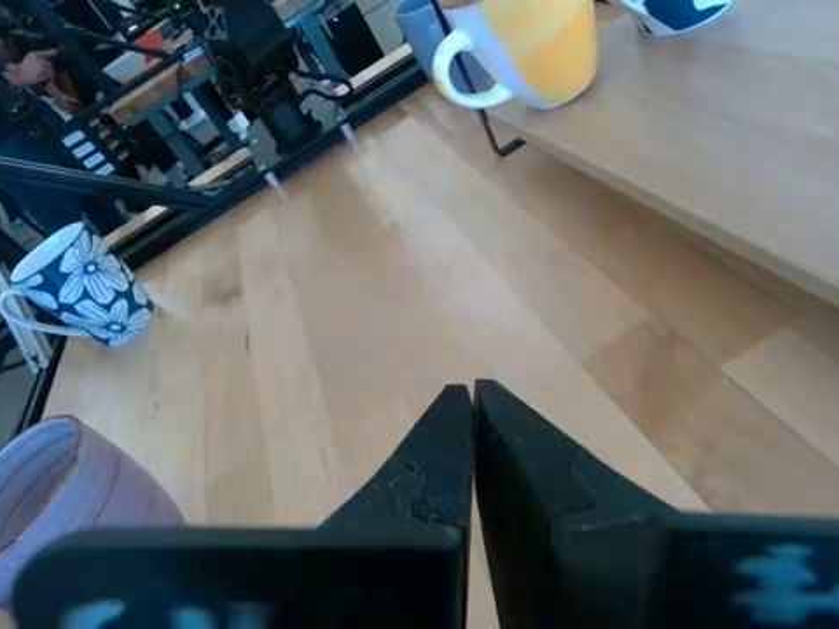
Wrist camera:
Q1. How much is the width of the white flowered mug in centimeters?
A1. 11.4 centimetres

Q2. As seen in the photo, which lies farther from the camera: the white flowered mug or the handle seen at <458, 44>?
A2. The white flowered mug

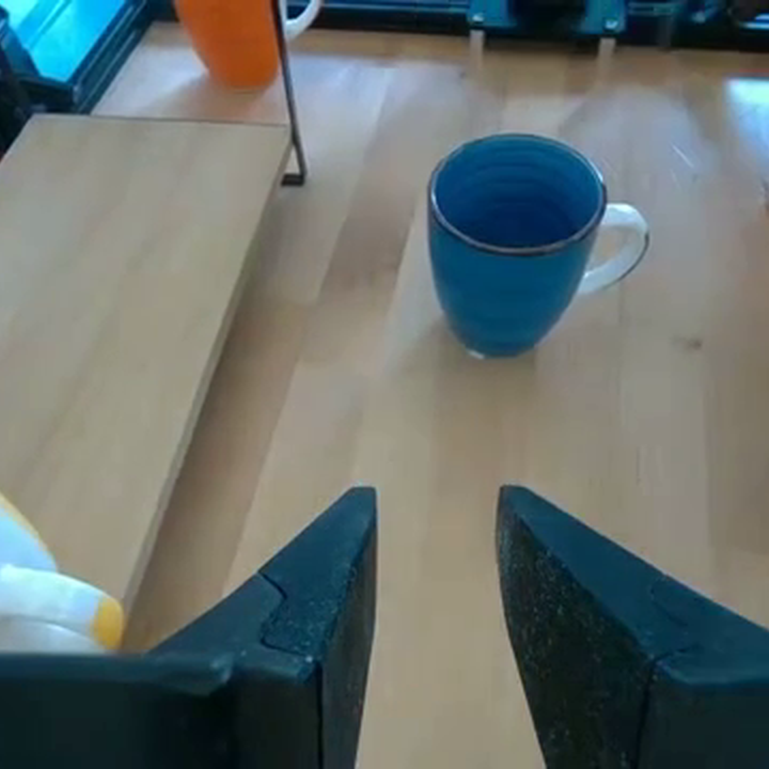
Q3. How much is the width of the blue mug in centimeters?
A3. 9.9 centimetres

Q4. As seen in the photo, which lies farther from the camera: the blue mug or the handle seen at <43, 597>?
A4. The blue mug

